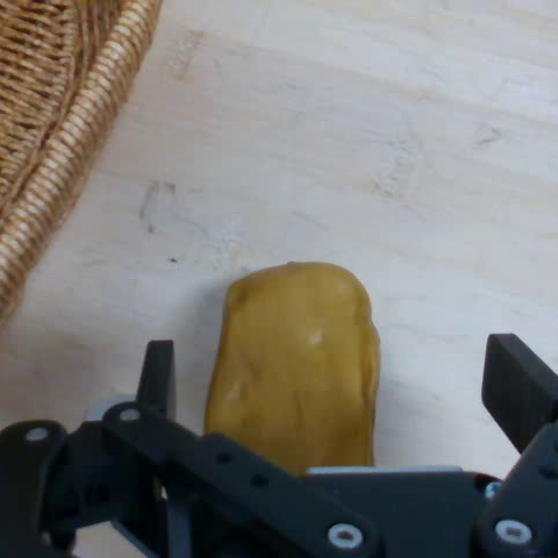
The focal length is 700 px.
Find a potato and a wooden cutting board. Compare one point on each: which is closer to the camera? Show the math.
Potato: pixel (295, 360), depth ~ 20.9 cm
Wooden cutting board: pixel (400, 140), depth ~ 27.7 cm
Compare the depths: 20.9 < 27.7
Answer: potato
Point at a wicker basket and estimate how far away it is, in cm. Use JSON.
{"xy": [15, 231], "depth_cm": 18.9}
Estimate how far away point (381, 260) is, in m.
0.264
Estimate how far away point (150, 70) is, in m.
0.288
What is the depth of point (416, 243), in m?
0.265
